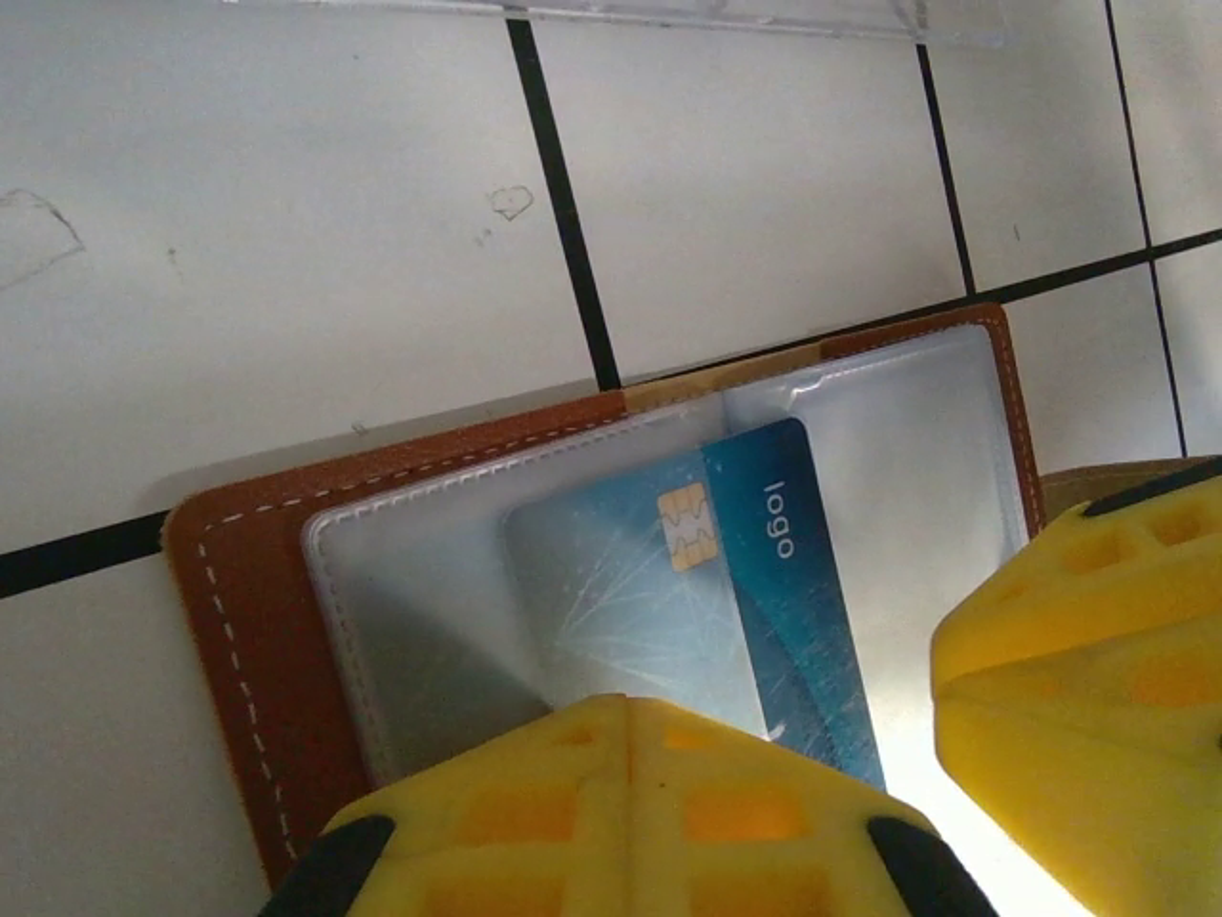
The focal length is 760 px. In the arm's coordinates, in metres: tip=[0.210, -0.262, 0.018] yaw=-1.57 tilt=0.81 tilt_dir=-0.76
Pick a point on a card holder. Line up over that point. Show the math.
Card holder: pixel (239, 631)
Spot straight below the gripper: (571, 720)
Gap right in the picture ≈ -0.042 m
Gap up in the picture ≈ 0.016 m
Picture right, in the arm's axes = (cos(yaw), sin(yaw)) = (cos(-1.57), sin(-1.57)) = (0.001, -1.000)
Picture up, in the arm's axes = (-sin(yaw), cos(yaw)) = (1.000, 0.001)
Move = gap right × picture right + gap up × picture up = -0.042 × (0.001, -1.000) + 0.016 × (1.000, 0.001) = (0.016, 0.042) m
Goal = tip + move = (0.210, -0.262) + (0.016, 0.042) = (0.226, -0.220) m
Length of the move = √(0.016² + 0.042²) = 0.045 m
Already lined up (within 0.02 m)? 0.045 ≥ 0.02, so no
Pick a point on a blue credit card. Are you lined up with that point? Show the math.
Blue credit card: pixel (736, 574)
Spot straight below the gripper: (571, 720)
Gap right in the picture ≈ 0.022 m
Gap up in the picture ≈ 0.020 m
Picture right, in the arm's axes = (cos(yaw), sin(yaw)) = (cos(-1.57), sin(-1.57)) = (0.001, -1.000)
Picture up, in the arm's axes = (-sin(yaw), cos(yaw)) = (1.000, 0.001)
Move = gap right × picture right + gap up × picture up = 0.022 × (0.001, -1.000) + 0.020 × (1.000, 0.001) = (0.020, -0.022) m
Goal = tip + move = (0.210, -0.262) + (0.020, -0.022) = (0.230, -0.284) m
Length of the move = √(0.020² + (-0.022)²) = 0.030 m
Lined up (within 0.02 m)? 0.030 ≥ 0.02, so no
